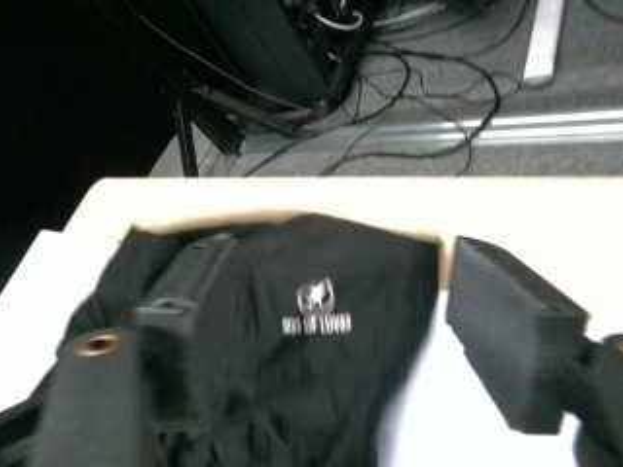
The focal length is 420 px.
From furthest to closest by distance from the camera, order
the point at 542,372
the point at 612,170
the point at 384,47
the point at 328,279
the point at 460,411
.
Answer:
1. the point at 384,47
2. the point at 612,170
3. the point at 328,279
4. the point at 460,411
5. the point at 542,372

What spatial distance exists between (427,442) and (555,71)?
1.218m

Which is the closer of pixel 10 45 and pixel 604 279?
pixel 604 279

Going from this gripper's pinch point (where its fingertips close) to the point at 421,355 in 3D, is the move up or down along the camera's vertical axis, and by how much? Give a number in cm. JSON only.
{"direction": "down", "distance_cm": 6.2}

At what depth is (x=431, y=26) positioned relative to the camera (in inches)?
57.31

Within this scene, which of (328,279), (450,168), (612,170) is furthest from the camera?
(450,168)

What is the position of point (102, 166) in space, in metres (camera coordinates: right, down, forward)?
(-0.647, -0.208, 1.287)

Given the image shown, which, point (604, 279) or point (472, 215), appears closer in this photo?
point (604, 279)

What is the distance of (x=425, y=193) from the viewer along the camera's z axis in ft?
1.050

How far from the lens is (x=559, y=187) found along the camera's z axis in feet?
0.895

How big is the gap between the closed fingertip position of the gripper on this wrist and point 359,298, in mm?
156

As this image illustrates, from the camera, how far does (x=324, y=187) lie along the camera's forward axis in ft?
1.217

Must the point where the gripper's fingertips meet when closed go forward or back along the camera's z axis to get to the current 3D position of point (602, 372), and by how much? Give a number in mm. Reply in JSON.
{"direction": "back", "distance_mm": 51}

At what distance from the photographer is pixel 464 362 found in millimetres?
227

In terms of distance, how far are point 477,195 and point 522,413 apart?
246 mm

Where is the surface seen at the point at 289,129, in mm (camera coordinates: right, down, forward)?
(-78, -363, 1472)

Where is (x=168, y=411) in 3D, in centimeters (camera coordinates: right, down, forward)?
(-2.4, 3.0, 7.0)

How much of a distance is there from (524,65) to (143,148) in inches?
46.93

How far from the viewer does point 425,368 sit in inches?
9.25

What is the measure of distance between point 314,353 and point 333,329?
19mm

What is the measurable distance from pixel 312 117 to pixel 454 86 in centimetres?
47.6

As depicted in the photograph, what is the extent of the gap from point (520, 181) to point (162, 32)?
1.274m

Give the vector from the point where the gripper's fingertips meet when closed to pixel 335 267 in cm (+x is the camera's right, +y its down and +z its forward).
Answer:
(1.0, 1.6, 16.6)

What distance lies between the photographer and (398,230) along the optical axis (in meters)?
0.316

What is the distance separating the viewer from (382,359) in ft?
0.807

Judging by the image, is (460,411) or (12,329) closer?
(460,411)

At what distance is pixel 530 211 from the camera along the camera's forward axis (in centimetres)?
27.5
